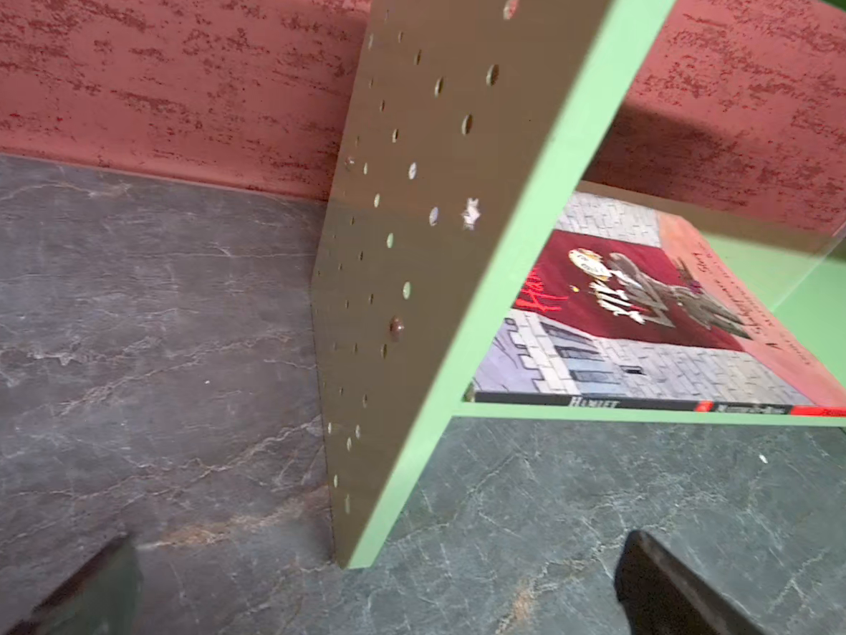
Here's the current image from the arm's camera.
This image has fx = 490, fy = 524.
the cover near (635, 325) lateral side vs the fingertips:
Right.
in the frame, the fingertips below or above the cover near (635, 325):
Below.
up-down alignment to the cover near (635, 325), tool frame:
20 millimeters down.
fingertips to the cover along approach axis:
117 millimeters.
